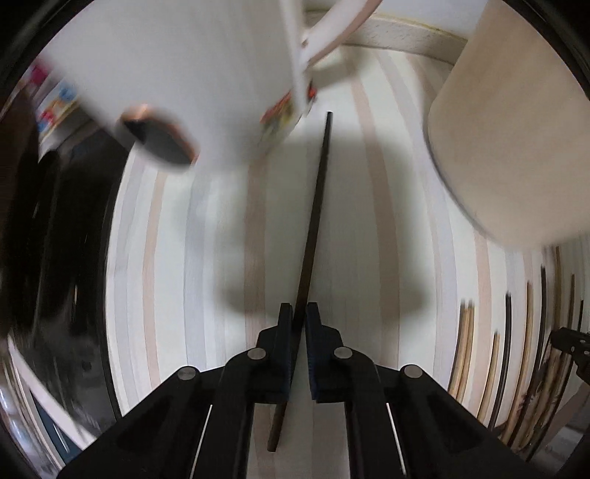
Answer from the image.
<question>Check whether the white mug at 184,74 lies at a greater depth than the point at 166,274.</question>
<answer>No</answer>
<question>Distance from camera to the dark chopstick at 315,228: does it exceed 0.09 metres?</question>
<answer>Yes</answer>
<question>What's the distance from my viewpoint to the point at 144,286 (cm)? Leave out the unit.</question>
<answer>14.0</answer>
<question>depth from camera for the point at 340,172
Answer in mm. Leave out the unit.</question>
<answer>144</answer>
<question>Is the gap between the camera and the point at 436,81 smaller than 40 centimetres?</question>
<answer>Yes</answer>
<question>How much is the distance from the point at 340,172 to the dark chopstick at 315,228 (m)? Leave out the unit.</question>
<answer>0.044</answer>
